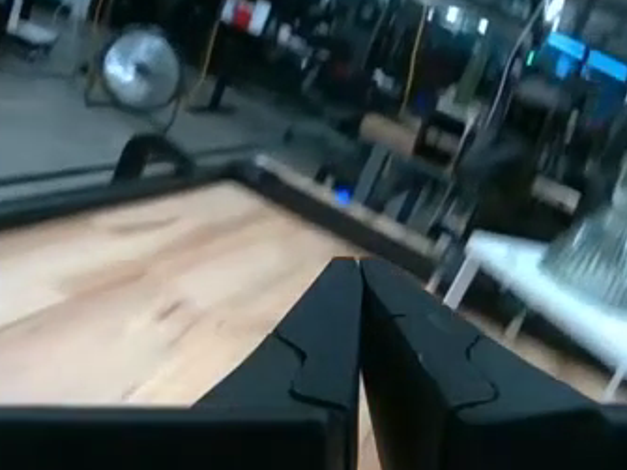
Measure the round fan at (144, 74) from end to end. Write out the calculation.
True span ≈ 55.6 cm
Edge pixels: (112, 42), (172, 102)
Span in the image = √((172 − 112)² + (102 − 42)²) = 85 px
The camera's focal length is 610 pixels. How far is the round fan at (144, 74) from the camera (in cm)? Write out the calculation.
Depth = focal length × true span ÷ span in the image = 610 × 55.6 ÷ 85 = 399.0 cm
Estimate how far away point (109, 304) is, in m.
0.456
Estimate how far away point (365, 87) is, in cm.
497.5
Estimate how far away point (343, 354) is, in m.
0.069
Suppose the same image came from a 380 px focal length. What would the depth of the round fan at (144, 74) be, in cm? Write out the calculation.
Depth = focal length × true span ÷ span in the image = 380 × 55.6 ÷ 85 = 248.6 cm
